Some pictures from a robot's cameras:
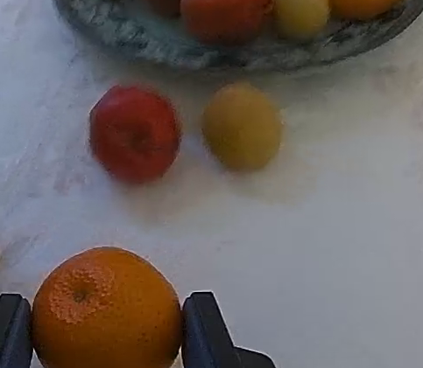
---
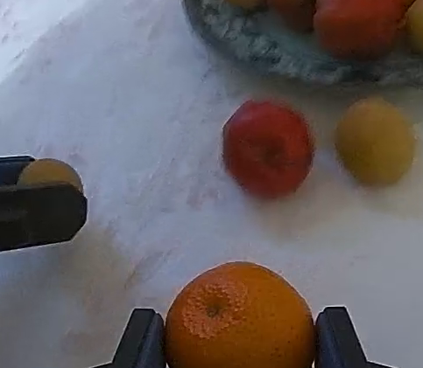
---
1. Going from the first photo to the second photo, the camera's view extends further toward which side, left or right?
Left
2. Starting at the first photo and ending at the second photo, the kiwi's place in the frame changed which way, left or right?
Right
